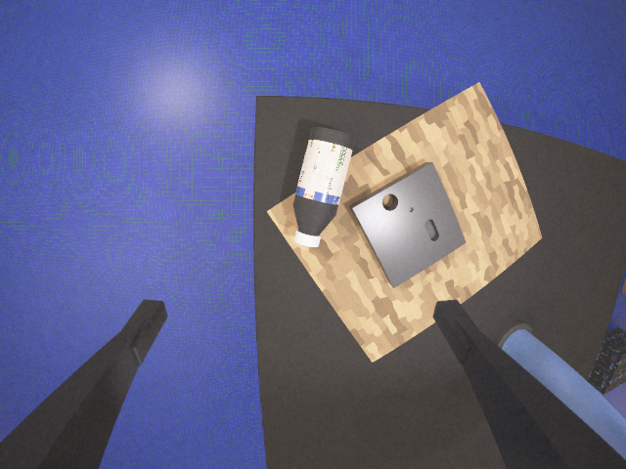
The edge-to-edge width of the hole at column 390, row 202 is 2.1 cm.
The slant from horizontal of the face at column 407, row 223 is 0 deg.
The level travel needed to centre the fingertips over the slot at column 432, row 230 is 18.5 cm.
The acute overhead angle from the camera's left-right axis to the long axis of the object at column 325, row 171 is 76 deg.
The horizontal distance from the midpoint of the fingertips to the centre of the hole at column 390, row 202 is 12.3 cm.
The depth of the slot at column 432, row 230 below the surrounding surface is 1.1 cm.
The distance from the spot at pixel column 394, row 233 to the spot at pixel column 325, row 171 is 12.4 cm.
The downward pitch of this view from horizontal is 77 deg.
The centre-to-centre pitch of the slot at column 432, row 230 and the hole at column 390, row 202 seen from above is 7.1 cm.
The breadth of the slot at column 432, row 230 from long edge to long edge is 1.4 cm.
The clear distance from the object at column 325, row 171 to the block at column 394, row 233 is 1.8 cm.
